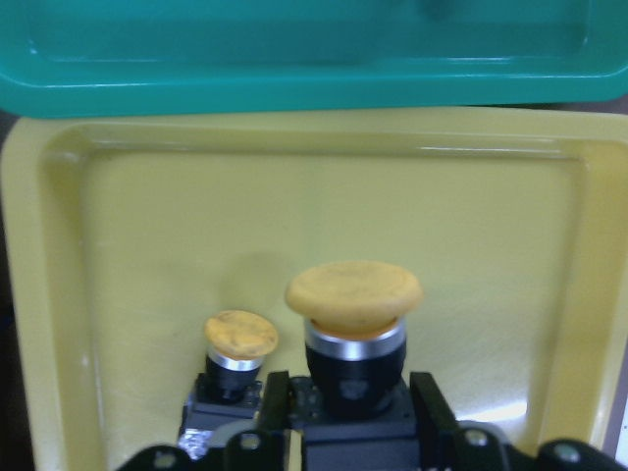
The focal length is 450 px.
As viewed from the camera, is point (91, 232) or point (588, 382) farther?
point (588, 382)

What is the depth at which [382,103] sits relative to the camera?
0.684 ft

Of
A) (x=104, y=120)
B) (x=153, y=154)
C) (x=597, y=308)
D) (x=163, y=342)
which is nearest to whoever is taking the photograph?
(x=104, y=120)

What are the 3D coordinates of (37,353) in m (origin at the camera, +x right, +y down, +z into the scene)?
(-0.130, 0.056, 0.208)

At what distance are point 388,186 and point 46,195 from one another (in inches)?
6.53

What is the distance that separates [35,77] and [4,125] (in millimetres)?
39

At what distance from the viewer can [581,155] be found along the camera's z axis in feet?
0.864

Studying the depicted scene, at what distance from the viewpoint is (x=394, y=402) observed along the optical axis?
0.140 metres

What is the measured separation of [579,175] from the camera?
0.272 metres

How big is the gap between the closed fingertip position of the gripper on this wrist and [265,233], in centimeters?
11.1

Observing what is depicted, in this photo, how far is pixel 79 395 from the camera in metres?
0.228

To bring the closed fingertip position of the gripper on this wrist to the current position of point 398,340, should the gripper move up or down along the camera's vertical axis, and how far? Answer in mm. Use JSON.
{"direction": "up", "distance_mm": 28}

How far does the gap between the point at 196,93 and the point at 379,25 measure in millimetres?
101

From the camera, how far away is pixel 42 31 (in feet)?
0.656

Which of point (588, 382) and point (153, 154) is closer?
point (153, 154)

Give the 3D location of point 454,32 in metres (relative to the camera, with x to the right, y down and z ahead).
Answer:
(0.071, -0.105, 0.237)

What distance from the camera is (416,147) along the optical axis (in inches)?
9.54

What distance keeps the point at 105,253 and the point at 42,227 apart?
38 mm

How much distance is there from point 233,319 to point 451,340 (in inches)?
5.42

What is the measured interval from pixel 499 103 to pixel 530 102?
16 mm

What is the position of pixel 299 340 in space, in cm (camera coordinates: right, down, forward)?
(-1.2, 6.3, 26.5)

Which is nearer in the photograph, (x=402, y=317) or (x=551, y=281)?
(x=402, y=317)

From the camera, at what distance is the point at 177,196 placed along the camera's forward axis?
230 millimetres

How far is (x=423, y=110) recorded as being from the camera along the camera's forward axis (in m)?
0.215

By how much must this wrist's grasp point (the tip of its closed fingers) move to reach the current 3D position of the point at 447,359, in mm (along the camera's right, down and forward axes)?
(70, 21, 128)

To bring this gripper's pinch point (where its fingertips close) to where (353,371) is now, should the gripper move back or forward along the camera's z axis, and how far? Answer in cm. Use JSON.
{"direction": "back", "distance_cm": 3.0}

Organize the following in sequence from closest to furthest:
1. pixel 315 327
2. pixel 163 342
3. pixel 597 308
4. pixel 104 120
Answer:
pixel 315 327 < pixel 104 120 < pixel 163 342 < pixel 597 308
